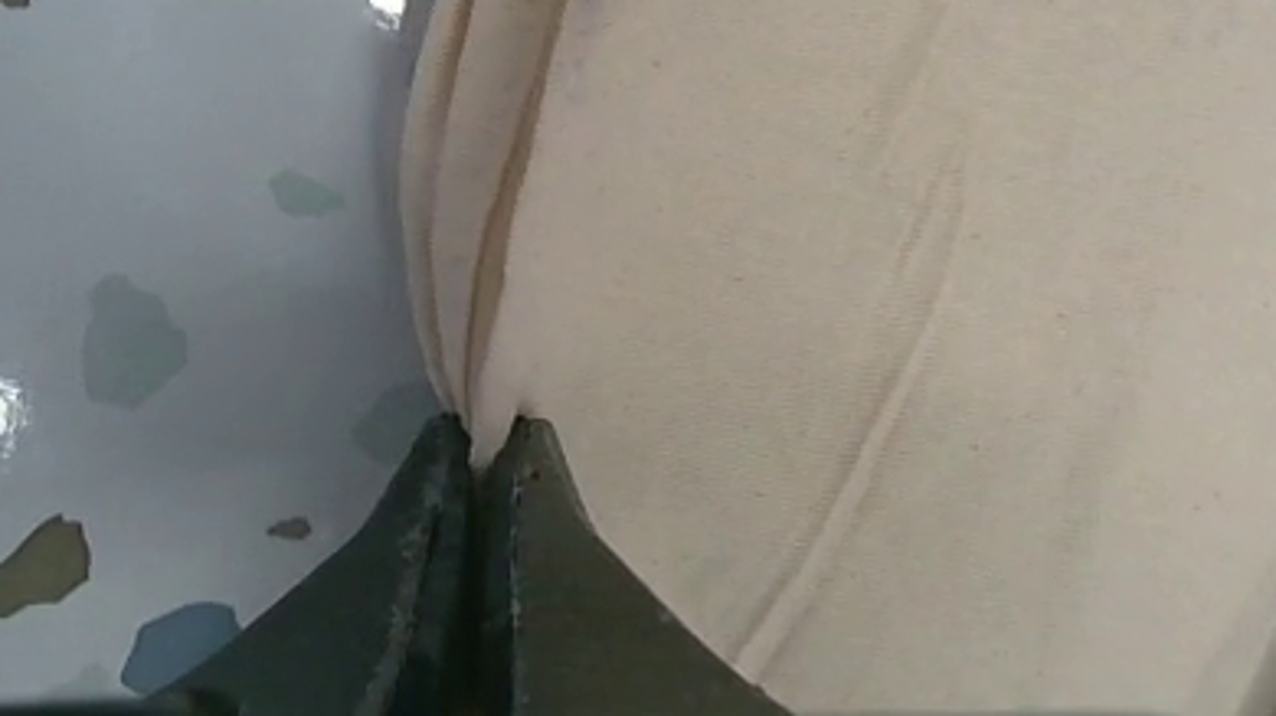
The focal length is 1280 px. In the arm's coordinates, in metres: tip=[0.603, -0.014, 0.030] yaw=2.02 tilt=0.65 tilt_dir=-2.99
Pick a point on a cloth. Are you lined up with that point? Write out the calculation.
Cloth: pixel (1009, 253)
Where the gripper would land, going straight down: (484, 407)
Offset right in the image ≈ 0.069 m
Offset up in the image ≈ 0.017 m
Image right, in the arm's axes = (cos(yaw), sin(yaw)) = (cos(2.02), sin(2.02)) = (-0.434, 0.901)
Image up, in the arm's axes = (-sin(yaw), cos(yaw)) = (-0.901, -0.434)
Move = offset right × image right + offset up × image up = 0.069 × (-0.434, 0.901) + 0.017 × (-0.901, -0.434) = (-0.045, 0.055) m
New position = tip + move = (0.603, -0.014) + (-0.045, 0.055) = (0.558, 0.041) m
Distance to move = √((-0.045)² + 0.055²) = 0.071 m
Lined up (within 0.02 m)? 0.071 ≥ 0.02, so no
